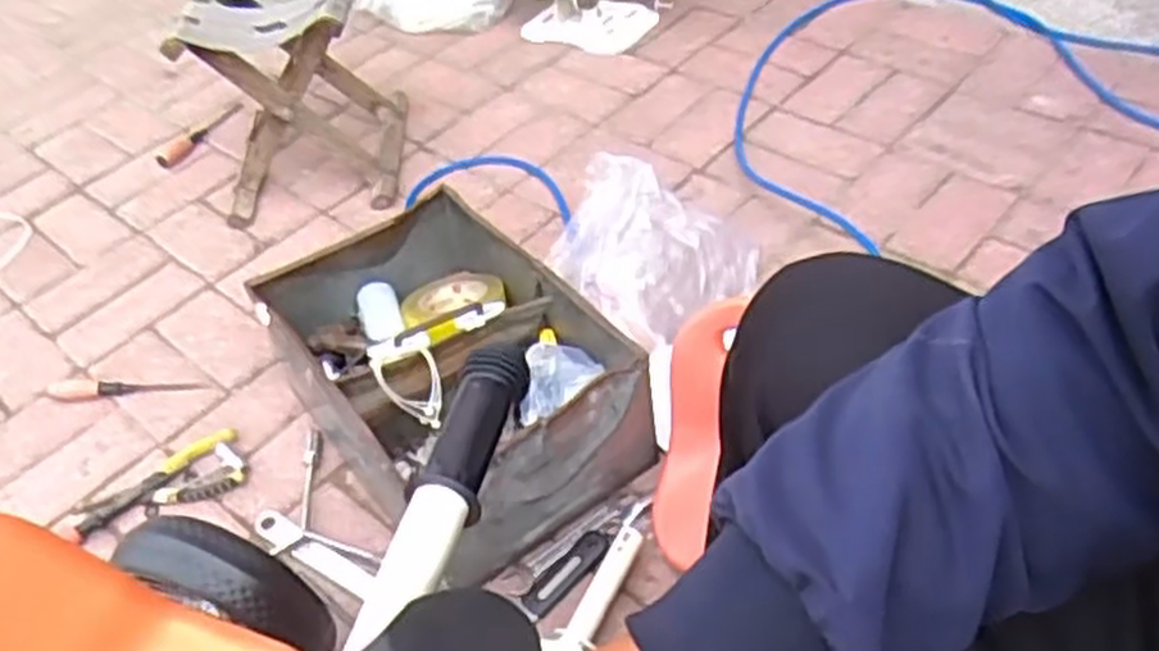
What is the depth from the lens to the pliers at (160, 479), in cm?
112.6
